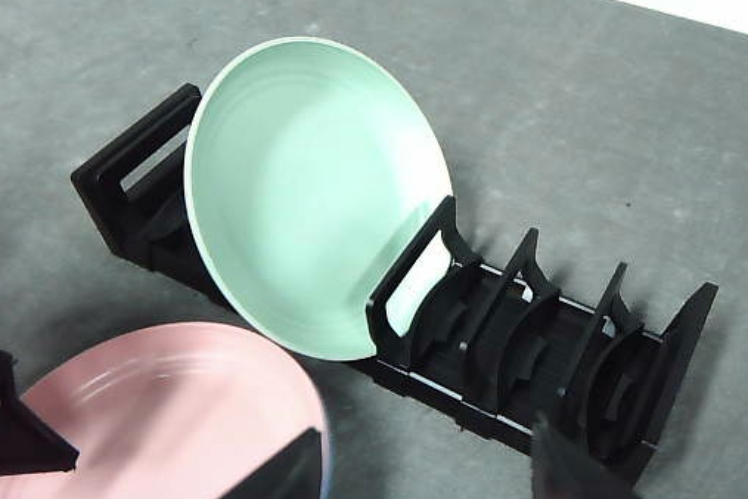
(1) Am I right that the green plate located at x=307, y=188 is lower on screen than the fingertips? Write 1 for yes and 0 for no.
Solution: 0
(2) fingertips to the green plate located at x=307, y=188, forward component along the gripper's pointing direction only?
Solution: 12.7 inches
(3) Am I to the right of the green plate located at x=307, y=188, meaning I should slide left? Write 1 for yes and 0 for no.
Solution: 1
